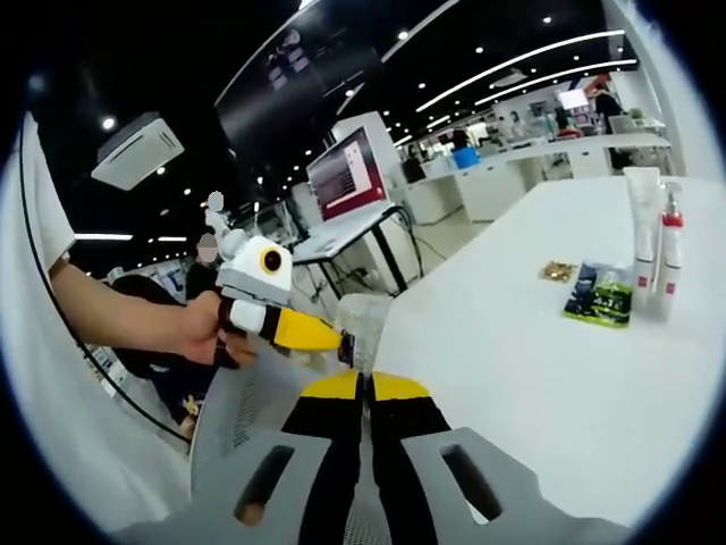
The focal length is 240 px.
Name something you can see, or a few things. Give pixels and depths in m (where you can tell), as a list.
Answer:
- red-lit monitor [348,174]: 0.677 m
- flat dark green sachet [599,293]
- small clear cup [360,327]
- tall white tube [644,233]
- broad white table [532,375]: 0.216 m
- red collar [673,220]

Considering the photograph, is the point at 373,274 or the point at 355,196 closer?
the point at 355,196

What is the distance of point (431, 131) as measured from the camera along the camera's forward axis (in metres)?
4.784

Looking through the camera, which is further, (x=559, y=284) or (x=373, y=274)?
(x=373, y=274)

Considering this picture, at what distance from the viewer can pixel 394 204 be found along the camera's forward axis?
1.952 feet

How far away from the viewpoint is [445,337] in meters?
0.362

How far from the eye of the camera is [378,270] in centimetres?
218.2

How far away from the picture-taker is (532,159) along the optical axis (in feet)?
8.021

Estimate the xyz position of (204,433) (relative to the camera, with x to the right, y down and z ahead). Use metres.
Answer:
(-0.135, 0.138, 0.131)

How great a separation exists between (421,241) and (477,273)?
286.8 cm

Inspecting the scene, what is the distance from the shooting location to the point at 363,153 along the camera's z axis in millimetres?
604

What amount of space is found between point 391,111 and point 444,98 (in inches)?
53.48

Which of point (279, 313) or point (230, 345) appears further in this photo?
point (230, 345)

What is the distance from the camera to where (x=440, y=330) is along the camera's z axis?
1.254 ft

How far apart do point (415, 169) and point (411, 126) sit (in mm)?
2135

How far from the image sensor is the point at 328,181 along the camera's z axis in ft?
2.499

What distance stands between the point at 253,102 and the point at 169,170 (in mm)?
3265

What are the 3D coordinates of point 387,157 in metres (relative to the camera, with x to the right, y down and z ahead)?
(0.430, -2.166, 4.326)
